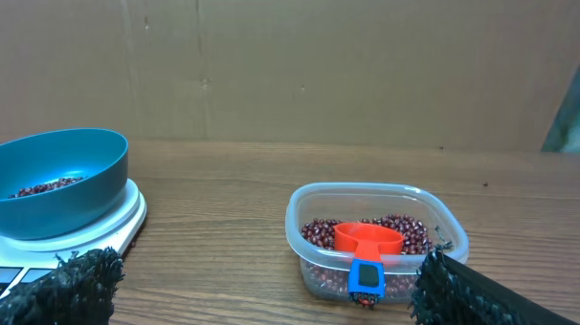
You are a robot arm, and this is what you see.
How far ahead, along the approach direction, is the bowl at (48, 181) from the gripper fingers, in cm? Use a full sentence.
The along-axis distance from the fingertips to the bowl at (48, 181) works out to 27.8 centimeters.
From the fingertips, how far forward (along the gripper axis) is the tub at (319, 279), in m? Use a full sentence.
Along where the gripper points, the separation between its tips and the tub at (319, 279) is 0.133 meters.
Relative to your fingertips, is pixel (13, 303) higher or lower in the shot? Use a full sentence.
In the shot, pixel (13, 303) appears lower than the fingertips.
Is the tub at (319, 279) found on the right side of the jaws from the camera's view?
yes
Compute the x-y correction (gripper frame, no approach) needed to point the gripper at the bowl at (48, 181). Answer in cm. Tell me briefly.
Shift 29.4 centimeters to the left and 13.0 centimeters down.
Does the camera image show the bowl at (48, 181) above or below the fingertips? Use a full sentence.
In the camera image, the bowl at (48, 181) is above the fingertips.
